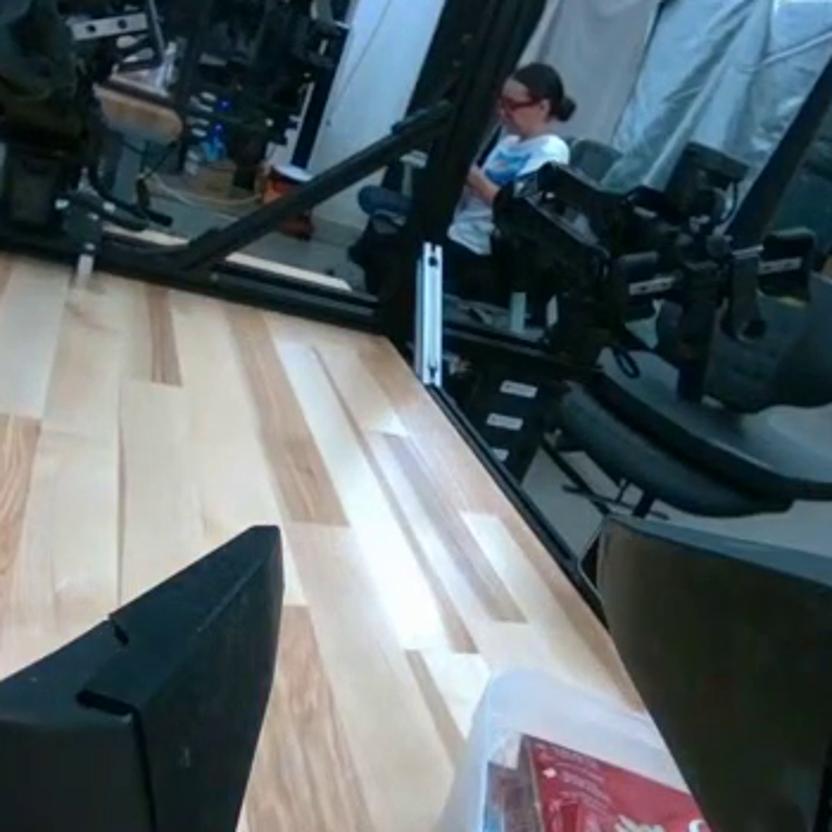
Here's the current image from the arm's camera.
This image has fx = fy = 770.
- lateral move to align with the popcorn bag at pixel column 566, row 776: right 2.4in
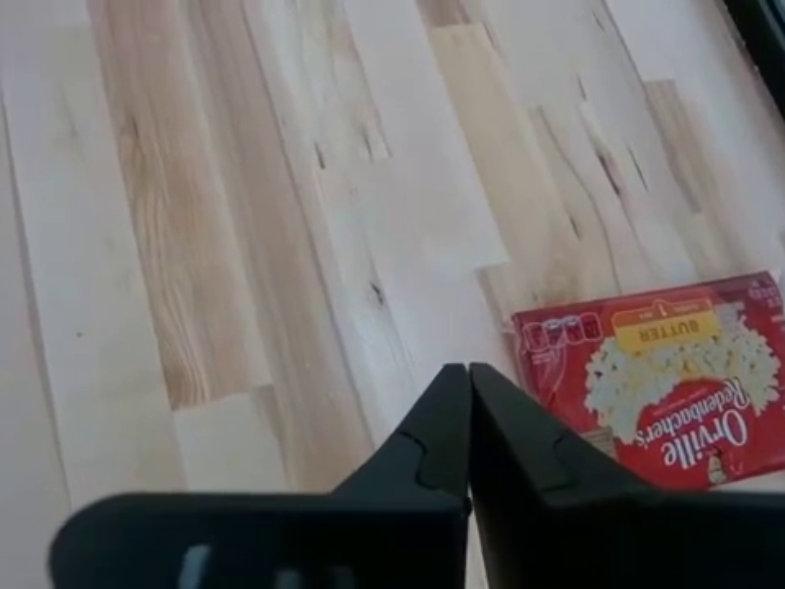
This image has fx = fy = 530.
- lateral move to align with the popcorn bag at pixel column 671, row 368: right 4.8in
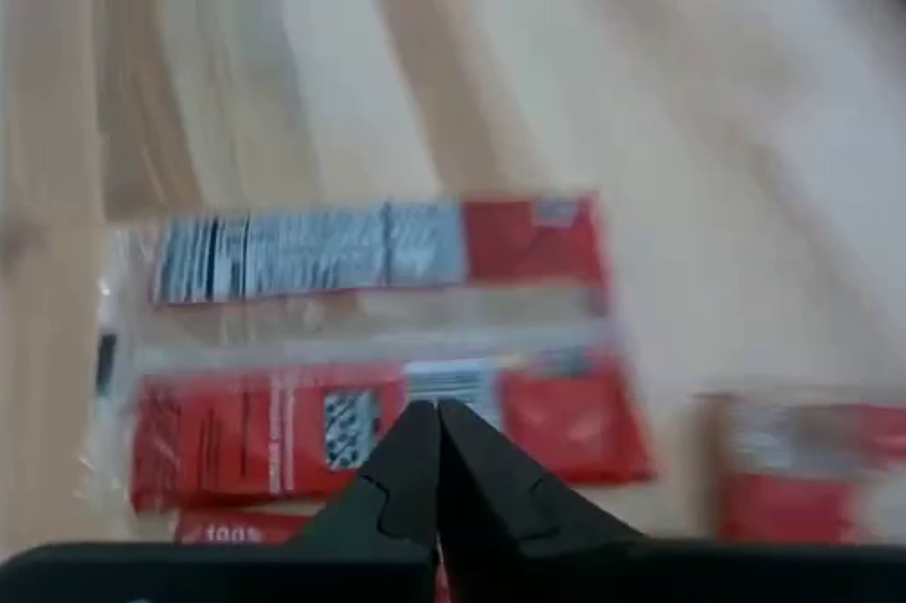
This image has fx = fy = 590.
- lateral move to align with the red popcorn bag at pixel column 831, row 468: right 4.9in
